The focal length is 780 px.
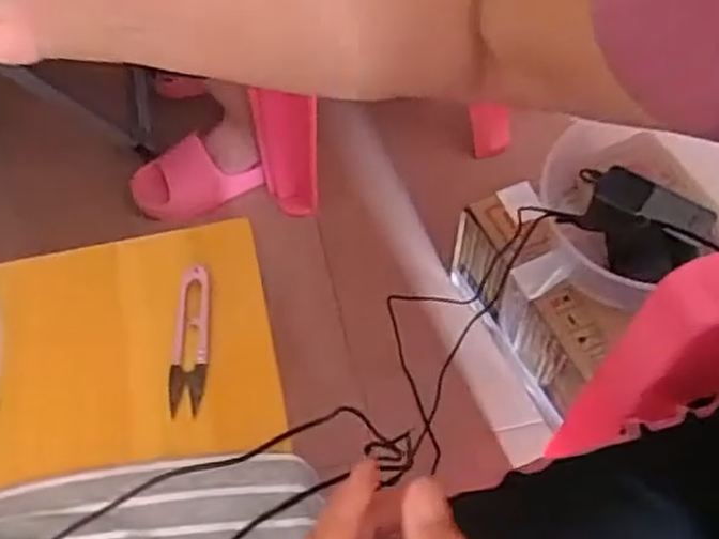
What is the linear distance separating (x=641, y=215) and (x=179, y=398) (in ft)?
1.921

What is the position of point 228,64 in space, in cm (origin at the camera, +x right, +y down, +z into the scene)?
(-6.5, -10.1, 38.1)

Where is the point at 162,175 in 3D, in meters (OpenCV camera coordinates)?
(-0.299, -0.142, 1.169)

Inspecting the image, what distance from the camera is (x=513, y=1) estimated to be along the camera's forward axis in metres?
0.375

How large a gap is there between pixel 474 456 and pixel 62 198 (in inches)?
30.15

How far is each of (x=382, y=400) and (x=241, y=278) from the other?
63.1 cm

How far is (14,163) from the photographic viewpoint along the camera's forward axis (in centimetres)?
116.8

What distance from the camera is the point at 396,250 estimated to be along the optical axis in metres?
1.202

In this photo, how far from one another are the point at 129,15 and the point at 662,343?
1.346 feet

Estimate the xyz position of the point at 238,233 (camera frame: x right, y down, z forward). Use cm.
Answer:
(-8.9, -2.6, 56.5)

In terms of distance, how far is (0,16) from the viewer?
31.5 cm

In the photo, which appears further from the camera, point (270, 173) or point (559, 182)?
point (270, 173)

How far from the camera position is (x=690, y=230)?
2.829 ft

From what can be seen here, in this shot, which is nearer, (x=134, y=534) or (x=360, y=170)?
(x=134, y=534)

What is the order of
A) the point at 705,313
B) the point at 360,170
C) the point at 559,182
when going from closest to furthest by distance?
the point at 705,313 < the point at 559,182 < the point at 360,170

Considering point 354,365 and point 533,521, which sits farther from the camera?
point 354,365

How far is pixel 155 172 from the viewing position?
116.3 cm

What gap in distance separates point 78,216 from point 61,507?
91.6 centimetres

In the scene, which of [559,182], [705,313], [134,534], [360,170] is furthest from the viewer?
[360,170]

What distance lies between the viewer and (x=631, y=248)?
34.13 inches

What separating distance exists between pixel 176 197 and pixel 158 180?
0.037 m

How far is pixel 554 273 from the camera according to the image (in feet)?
2.966

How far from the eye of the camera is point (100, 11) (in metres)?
0.331
